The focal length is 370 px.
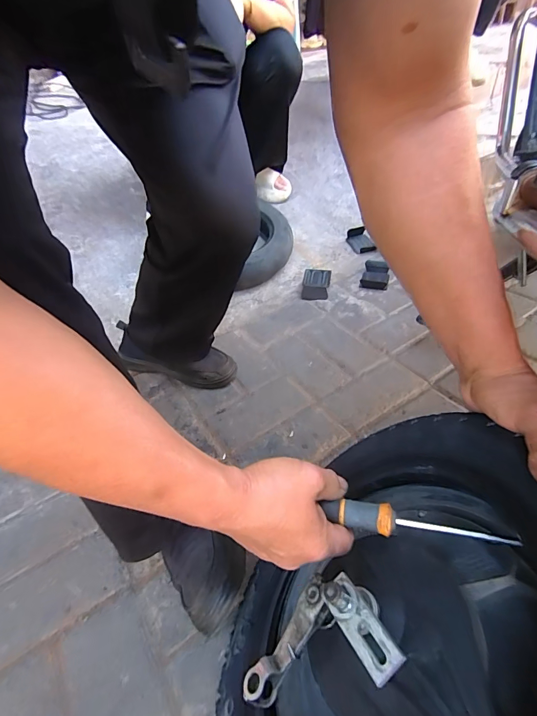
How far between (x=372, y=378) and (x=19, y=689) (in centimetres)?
66.6

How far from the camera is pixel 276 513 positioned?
0.27 meters

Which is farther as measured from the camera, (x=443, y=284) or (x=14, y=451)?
(x=443, y=284)

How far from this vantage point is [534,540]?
0.24m

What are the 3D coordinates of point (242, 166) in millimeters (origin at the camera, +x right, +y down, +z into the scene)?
(-30, -222, 432)

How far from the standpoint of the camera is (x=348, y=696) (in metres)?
0.27

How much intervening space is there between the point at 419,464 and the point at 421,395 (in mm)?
365

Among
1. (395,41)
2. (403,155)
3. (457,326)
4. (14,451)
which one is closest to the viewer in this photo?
(14,451)

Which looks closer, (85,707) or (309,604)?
(309,604)

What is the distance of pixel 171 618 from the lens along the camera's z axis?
0.46 meters

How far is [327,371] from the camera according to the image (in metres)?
0.76

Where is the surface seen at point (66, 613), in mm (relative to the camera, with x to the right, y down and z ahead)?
(-251, 317, 463)

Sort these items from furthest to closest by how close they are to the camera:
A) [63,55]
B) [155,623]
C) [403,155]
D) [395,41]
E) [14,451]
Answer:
1. [155,623]
2. [63,55]
3. [403,155]
4. [395,41]
5. [14,451]

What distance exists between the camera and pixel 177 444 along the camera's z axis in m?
0.25

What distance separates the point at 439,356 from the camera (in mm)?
761

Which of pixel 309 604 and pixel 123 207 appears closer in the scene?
pixel 309 604

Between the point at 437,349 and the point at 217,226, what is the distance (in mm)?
553

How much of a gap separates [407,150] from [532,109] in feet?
2.27

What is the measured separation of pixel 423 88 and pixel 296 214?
1010 mm

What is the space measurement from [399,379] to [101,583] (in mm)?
590

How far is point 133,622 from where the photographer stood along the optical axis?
46.0cm

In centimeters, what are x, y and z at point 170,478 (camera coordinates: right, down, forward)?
(-6.3, 7.7, 23.8)

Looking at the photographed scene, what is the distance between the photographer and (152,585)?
1.604 feet
